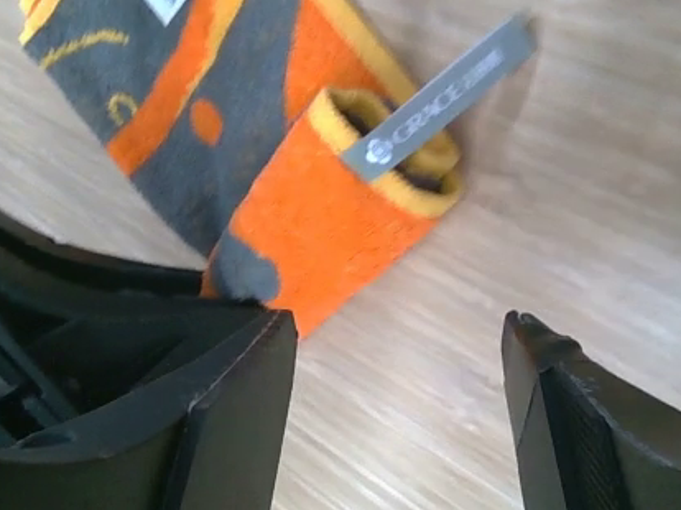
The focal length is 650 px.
Less than 0.5 metres from the camera: is that where the point at (382, 0) is? (yes/no) Yes.
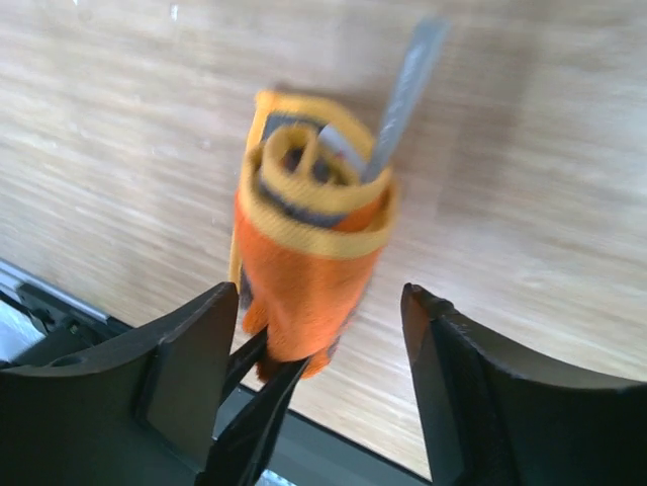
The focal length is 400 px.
Less than 0.24 metres from the camera: is that where the point at (208, 327) is? (yes/no) Yes.
